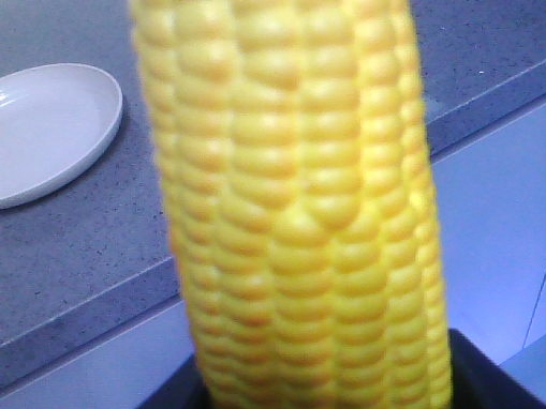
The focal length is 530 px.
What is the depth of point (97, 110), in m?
0.521
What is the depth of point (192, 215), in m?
0.078
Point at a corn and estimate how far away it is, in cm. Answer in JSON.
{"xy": [286, 109], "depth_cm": 6.8}
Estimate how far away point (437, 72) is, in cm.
50.7
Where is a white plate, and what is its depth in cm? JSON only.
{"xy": [60, 109], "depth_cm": 53.4}
